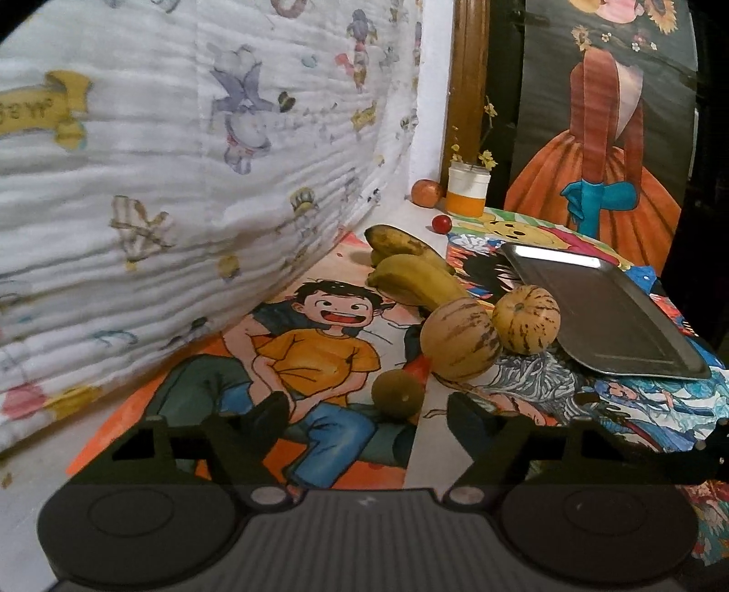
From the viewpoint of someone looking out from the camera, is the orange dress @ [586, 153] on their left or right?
right
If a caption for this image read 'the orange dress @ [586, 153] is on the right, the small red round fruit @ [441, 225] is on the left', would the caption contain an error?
no
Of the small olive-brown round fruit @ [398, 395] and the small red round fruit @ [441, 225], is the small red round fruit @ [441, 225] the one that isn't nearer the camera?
yes
